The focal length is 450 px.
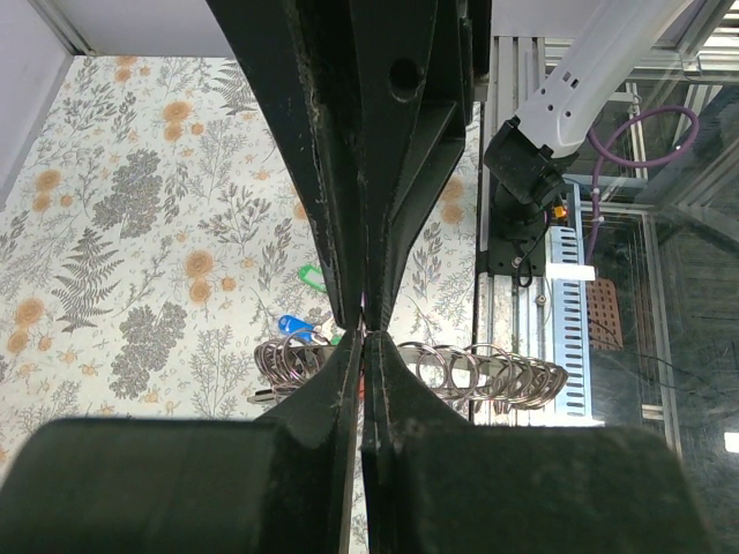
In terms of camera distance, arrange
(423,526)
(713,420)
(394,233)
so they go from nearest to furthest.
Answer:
(423,526), (394,233), (713,420)

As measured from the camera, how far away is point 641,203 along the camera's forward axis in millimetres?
1072

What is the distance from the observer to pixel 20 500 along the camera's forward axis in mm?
30

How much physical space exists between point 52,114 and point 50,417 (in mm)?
500

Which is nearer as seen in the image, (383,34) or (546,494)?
(546,494)

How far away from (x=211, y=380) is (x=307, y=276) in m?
0.174

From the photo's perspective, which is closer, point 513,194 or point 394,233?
point 394,233

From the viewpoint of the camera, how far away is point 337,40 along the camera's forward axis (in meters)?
0.107

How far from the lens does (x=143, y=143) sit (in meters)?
0.693

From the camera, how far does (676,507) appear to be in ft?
0.099

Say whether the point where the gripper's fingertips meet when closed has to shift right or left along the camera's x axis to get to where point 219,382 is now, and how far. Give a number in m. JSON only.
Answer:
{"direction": "left", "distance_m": 0.181}

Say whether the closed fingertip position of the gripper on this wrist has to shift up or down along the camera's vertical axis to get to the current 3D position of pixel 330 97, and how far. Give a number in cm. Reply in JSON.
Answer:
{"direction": "up", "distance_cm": 6.6}

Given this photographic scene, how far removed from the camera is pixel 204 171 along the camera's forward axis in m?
0.663

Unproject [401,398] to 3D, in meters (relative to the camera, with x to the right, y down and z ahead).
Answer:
(0.006, 0.022, 0.087)

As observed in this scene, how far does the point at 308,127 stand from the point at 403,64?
3.0 centimetres

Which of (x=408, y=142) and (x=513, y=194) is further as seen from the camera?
(x=513, y=194)

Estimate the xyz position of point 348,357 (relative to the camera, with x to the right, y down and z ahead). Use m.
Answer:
(-0.006, 0.019, 0.113)

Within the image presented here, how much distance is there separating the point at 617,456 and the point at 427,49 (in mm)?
93

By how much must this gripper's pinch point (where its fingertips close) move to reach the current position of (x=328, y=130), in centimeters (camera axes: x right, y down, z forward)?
(-0.8, -5.9, -3.1)

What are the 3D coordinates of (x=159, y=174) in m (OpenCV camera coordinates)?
(-0.318, -0.162, 0.667)

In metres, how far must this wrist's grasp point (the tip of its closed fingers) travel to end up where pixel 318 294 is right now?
0.431

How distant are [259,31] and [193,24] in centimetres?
79.6

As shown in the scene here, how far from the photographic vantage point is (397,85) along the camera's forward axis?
0.107 meters

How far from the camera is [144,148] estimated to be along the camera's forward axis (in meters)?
0.689

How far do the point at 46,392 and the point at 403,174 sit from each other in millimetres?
613

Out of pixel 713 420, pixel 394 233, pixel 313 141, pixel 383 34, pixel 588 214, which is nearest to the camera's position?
pixel 383 34

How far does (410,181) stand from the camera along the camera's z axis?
0.142 meters
